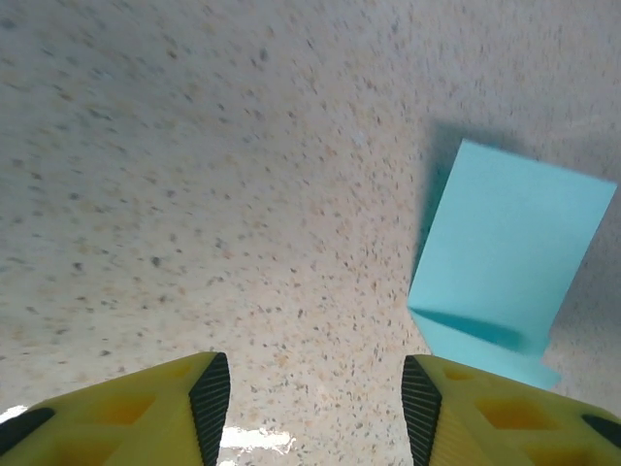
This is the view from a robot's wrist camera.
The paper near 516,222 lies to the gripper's right.
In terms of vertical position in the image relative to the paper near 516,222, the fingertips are further down.
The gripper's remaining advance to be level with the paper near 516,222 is 130 millimeters.
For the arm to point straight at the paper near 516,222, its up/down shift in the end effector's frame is 20 millimeters down.
